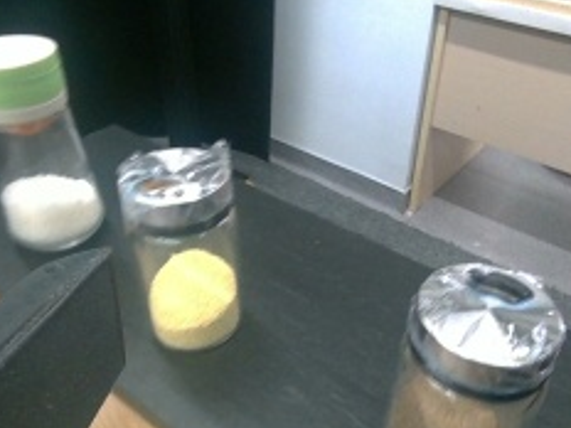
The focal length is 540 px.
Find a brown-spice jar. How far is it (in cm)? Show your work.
Position in the image: (468, 387)
Edge pixels: (397, 375), (536, 405)
Size in pixels = sqrt((536 - 397)^2 + (405 - 375)^2) = 142 px
Physical size ≈ 5.5 cm
Distance from the camera = focal length * physical size / size in pixels = 540 * 5.5 / 142 = 20.9 cm
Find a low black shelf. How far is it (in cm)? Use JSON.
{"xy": [306, 382], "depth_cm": 31.5}
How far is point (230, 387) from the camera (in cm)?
31.0
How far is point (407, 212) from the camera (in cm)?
201.2
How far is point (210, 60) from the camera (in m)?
1.710
